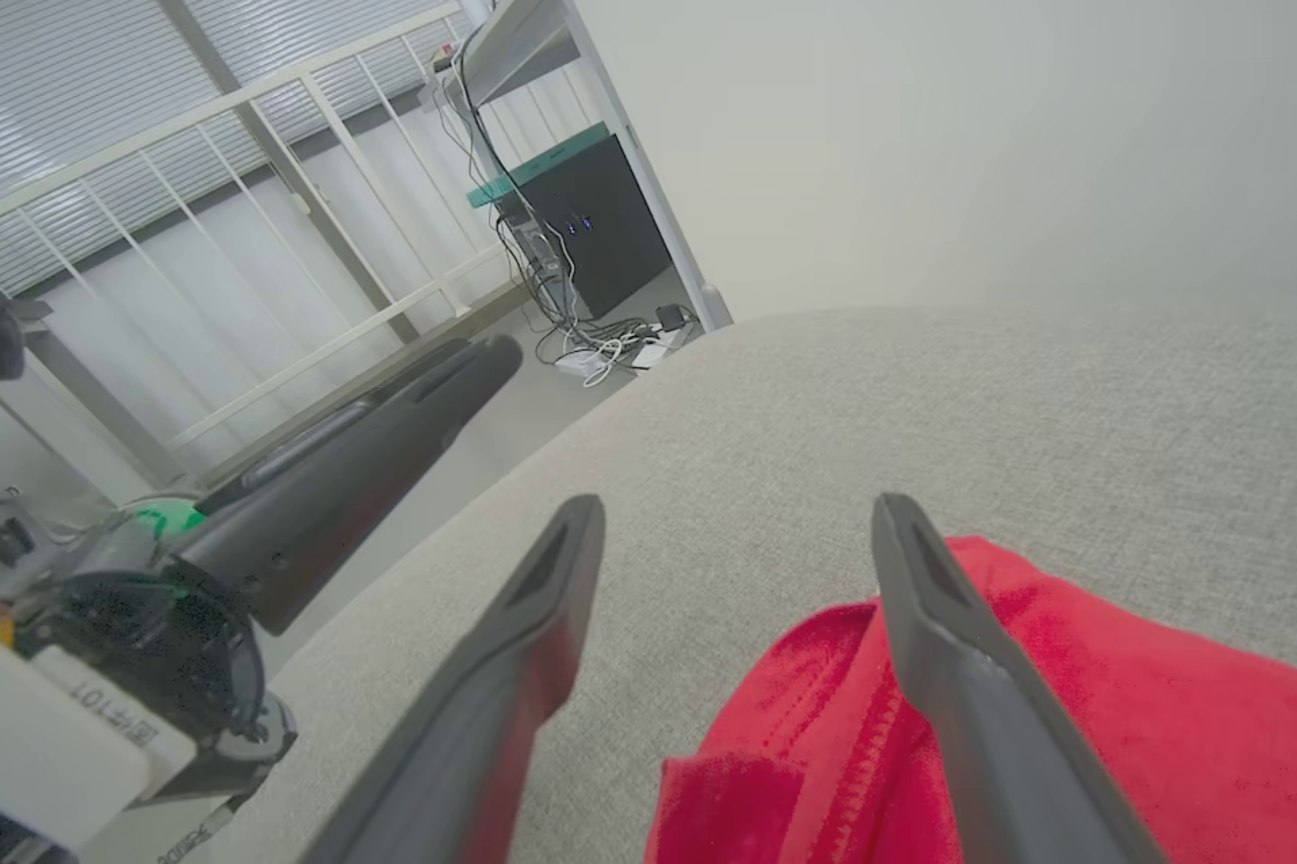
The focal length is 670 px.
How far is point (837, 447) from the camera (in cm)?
34.9
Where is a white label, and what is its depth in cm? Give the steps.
Pixel: (98, 694)
Edge pixels: (71, 654), (174, 775)
Apparent span = sqrt((174 - 71)^2 + (775 - 654)^2) = 159 px
Real span: about 2.6 cm
Distance from the camera = focal length * real span / apparent span = 670 * 2.6 / 159 = 11.0 cm
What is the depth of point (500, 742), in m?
0.067
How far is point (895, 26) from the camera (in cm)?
65.3
